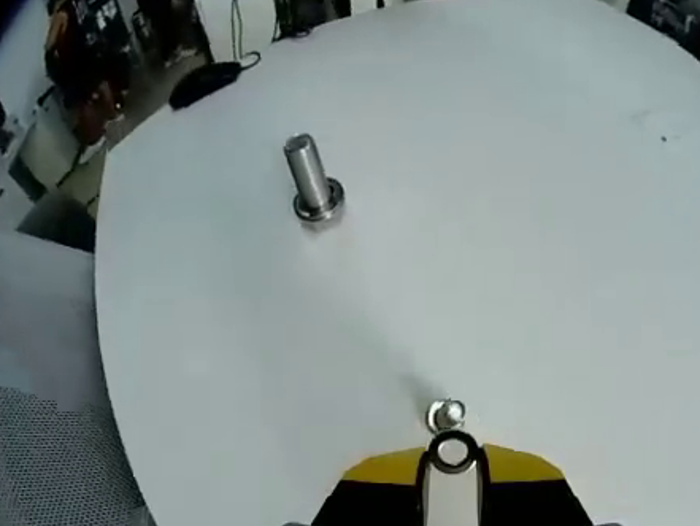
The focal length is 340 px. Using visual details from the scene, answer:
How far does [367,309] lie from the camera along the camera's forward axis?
0.193 metres

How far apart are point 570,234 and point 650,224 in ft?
0.270

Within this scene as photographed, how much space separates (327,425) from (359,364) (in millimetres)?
38

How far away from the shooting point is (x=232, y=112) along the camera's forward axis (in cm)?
34.0

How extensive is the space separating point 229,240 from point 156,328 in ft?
0.282

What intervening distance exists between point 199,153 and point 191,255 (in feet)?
0.426

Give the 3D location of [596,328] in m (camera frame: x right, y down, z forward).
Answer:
(0.145, 0.037, 0.158)

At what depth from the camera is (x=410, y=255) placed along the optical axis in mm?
205

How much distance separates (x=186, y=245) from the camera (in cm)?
25.0

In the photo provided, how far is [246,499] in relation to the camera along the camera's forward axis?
0.152 metres

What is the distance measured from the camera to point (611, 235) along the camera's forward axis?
0.185 m

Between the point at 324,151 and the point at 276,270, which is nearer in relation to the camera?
the point at 276,270

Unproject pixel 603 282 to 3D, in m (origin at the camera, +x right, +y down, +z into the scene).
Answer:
(0.161, 0.009, 0.170)

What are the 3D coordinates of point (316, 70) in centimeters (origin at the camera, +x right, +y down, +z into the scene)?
(-5.3, -22.5, 35.2)

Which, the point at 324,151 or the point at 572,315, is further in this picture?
the point at 324,151

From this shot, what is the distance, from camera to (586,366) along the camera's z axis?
14.9 cm

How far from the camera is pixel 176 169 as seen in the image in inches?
12.14

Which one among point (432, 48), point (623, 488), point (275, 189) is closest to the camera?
point (623, 488)

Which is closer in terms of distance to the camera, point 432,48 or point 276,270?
point 276,270

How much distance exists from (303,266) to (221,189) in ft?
0.394

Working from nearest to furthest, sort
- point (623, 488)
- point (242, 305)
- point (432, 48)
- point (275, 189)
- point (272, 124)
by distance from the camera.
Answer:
point (623, 488), point (242, 305), point (275, 189), point (272, 124), point (432, 48)

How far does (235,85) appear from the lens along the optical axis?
1.247ft

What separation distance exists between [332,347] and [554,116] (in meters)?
0.282
